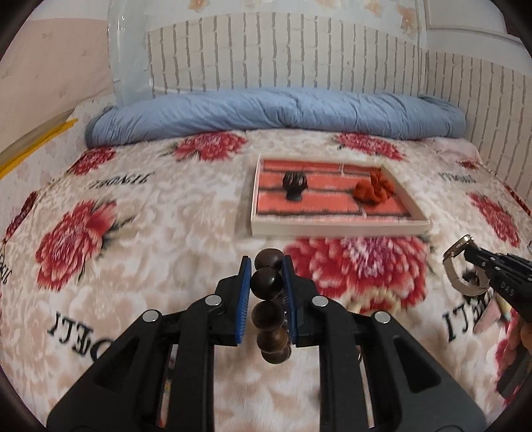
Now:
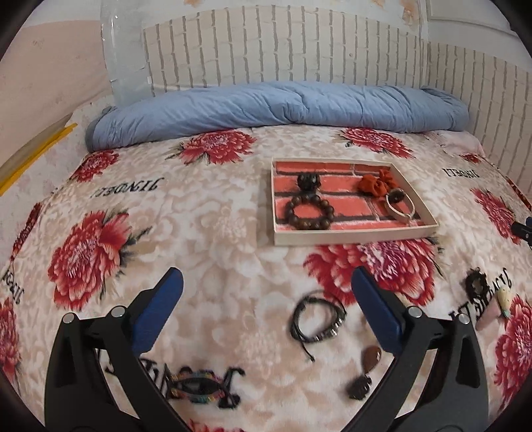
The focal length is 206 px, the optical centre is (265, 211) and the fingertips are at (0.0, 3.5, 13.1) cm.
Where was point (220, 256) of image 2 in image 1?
[195, 242]
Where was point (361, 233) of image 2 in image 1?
[344, 226]
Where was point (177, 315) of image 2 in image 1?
[147, 297]
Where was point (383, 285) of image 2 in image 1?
[367, 282]
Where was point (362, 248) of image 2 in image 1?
[345, 243]
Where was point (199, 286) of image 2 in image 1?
[172, 270]
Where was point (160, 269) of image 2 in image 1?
[137, 253]
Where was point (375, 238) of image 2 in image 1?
[360, 233]
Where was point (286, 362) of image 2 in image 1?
[252, 357]
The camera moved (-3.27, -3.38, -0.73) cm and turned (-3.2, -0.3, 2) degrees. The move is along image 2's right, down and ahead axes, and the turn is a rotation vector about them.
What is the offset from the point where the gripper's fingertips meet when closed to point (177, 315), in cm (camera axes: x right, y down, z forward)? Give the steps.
In image 1: (147, 297)
Lens distortion: large, but it mostly cancels out here
Corrected for the turn = (147, 297) rotated by (3.2, 0.3, -2) degrees = (154, 287)
Shift in y = 287 - 315 = -28 px
Pixels from centre = 287 - 211 = 76 px
Depth = (focal length * move down - pixels from centre * move ahead) / shift = (206 * (-3.38) - 76 * (-0.73)) / (-28) = (-696.28 - (-55.48)) / (-28) = -640.8 / (-28) = 22.9 cm
Right of the camera: about -11.7 cm
Down from the camera: about 13.7 cm
From the fingertips = (right, down, depth) - fingertips = (-11.7, 13.7, 22.9) - (0.0, 3.5, 13.1) = (-11.7, 10.2, 9.8) cm
Would the fingertips close on that exact spot? no
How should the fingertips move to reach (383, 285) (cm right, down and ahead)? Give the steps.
In image 1: (367, 282)
Lens distortion: too large to triangulate
Depth: about 26.3 cm
Right of the camera: about 18.0 cm
Down from the camera: about 11.3 cm
From the fingertips = (right, down, depth) - fingertips = (18.0, 11.3, 26.3) - (0.0, 3.5, 13.1) = (18.0, 7.8, 13.2) cm
Would the fingertips close on that exact spot? no
